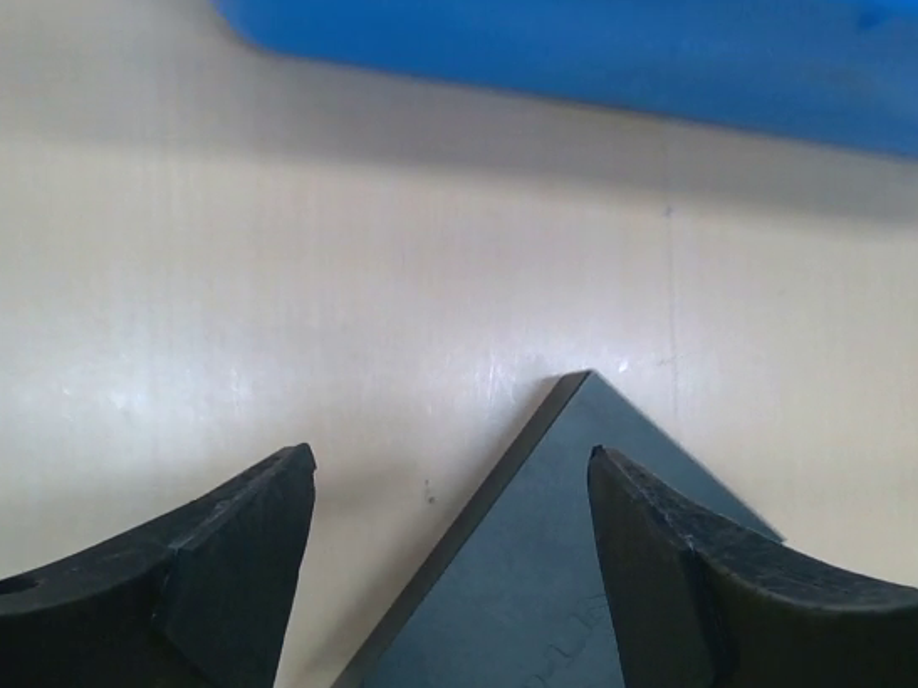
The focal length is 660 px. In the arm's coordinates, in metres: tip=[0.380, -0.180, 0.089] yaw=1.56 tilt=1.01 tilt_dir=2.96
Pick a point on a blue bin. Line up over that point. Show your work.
Blue bin: at (891, 64)
Spot straight below the gripper: (399, 458)
Error right in the picture ~ 0.132 m
Error up in the picture ~ 0.113 m
Picture right, in the arm's axes = (cos(yaw), sin(yaw)) = (cos(1.56), sin(1.56)) = (0.011, 1.000)
Picture up, in the arm's axes = (-sin(yaw), cos(yaw)) = (-1.000, 0.011)
Move = error right * picture right + error up * picture up = 0.132 * (0.011, 1.000) + 0.113 * (-1.000, 0.011) = (-0.112, 0.133) m
Target = tip + move = (0.380, -0.180) + (-0.112, 0.133) = (0.268, -0.047) m
Distance to move = sqrt((-0.112)**2 + 0.133**2) = 0.174 m
Already lined up (within 0.02 m)? 0.174 >= 0.02, so no
